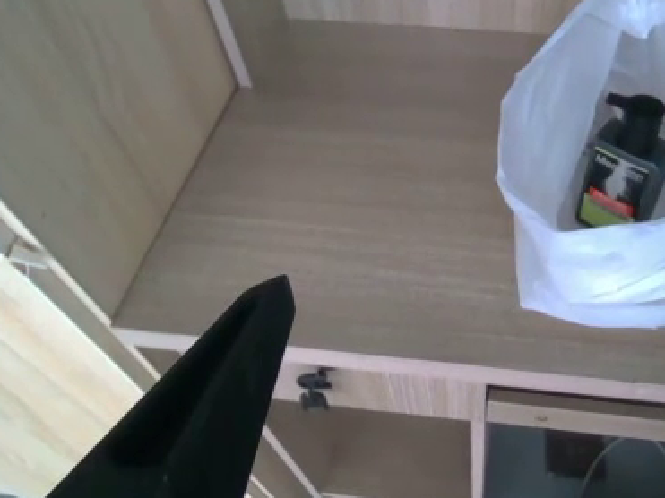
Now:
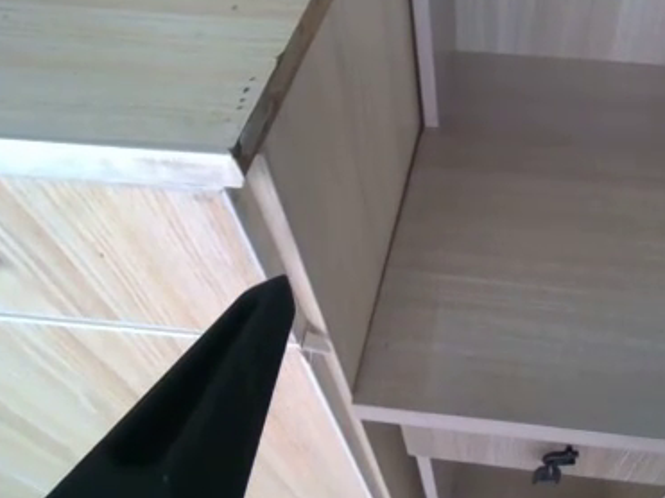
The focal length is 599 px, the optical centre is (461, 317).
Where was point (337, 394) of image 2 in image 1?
[93, 317]
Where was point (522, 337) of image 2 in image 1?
[281, 269]
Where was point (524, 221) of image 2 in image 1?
[311, 169]
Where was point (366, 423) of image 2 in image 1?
[143, 350]
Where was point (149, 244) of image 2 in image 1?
out of view
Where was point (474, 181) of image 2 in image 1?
[274, 135]
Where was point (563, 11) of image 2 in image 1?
out of view
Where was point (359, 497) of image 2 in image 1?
hidden
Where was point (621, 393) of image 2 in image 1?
[359, 316]
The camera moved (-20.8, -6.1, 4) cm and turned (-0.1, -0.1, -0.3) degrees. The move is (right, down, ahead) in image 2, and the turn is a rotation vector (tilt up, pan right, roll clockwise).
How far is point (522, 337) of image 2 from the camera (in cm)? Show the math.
Same point in image 1: (281, 269)
Lens distortion: small
Corrected for the turn = (281, 269) rotated by (0.1, 0.1, 0.3) degrees = (282, 267)
Shift in x = 282 - 522 = -240 px
Pixels from centre = 282 - 461 = -179 px
Depth = (focal length × move right - pixels from centre × move ahead) / shift = (599 × (-20.8) - (-179) × 4) / (-240) = (-12459.2 - (-716)) / (-240) = -11743.2 / (-240) = 48.9 cm
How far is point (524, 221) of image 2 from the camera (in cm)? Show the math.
Same point in image 1: (311, 169)
Lens distortion: small
Corrected for the turn = (311, 169) rotated by (0.1, 0.1, 0.3) degrees = (313, 167)
Shift in x = 313 - 524 = -211 px
Pixels from centre = 313 - 461 = -148 px
Depth = (focal length × move right - pixels from centre × move ahead) / shift = (599 × (-20.8) - (-148) × 4) / (-211) = (-12459.2 - (-592)) / (-211) = -11867.2 / (-211) = 56.2 cm
